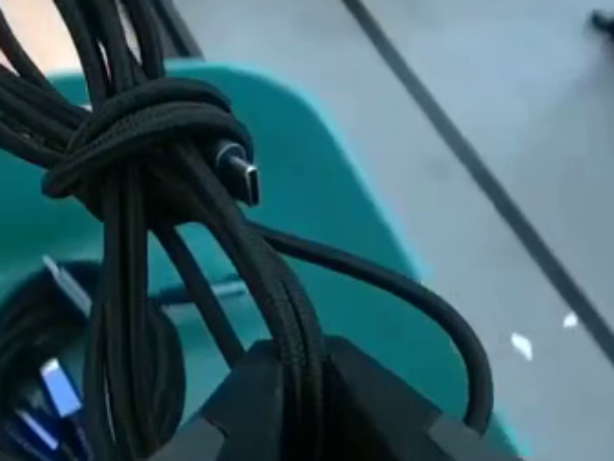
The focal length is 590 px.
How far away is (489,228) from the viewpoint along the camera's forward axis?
148.5 cm

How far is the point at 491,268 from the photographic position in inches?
55.51

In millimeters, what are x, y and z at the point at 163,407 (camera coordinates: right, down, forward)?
(-45, 56, 179)

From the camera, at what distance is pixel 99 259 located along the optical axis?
0.220 m

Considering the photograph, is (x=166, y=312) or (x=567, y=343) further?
(x=567, y=343)

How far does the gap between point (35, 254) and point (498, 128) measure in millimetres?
1633

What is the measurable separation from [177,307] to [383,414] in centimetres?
16.0

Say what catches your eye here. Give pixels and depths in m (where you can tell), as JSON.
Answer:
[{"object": "bluish-grey cable", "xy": [53, 394]}, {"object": "plug", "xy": [235, 170], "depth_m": 0.111}, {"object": "bin", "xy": [350, 188], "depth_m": 0.188}, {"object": "black coiled cable", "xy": [4, 394]}]

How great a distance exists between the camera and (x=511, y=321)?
4.399 ft

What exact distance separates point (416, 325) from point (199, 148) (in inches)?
3.70

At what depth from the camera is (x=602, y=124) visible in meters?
1.861

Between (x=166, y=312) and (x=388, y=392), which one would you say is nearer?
(x=388, y=392)

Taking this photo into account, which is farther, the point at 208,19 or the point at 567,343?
the point at 208,19

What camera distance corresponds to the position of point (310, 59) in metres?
1.632

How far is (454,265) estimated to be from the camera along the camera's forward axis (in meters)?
1.379

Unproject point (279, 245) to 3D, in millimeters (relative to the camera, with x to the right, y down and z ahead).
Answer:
(-6, 3, 116)

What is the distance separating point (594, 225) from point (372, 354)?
5.183 ft

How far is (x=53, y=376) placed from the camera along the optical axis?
0.181m
